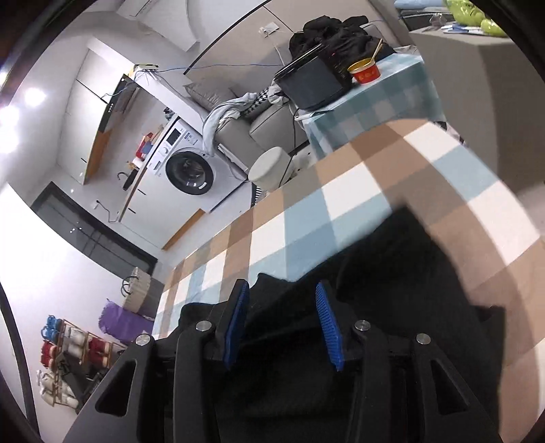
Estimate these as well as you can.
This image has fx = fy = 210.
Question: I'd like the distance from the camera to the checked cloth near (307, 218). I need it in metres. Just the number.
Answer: 0.277

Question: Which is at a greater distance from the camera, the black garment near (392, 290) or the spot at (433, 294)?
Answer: black garment near (392, 290)

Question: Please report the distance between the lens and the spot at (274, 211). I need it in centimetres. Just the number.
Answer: 34.5

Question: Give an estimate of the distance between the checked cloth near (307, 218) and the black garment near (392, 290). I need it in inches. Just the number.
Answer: 6.1

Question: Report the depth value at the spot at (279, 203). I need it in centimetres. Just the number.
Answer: 34.7

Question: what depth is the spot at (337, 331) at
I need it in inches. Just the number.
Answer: 3.0

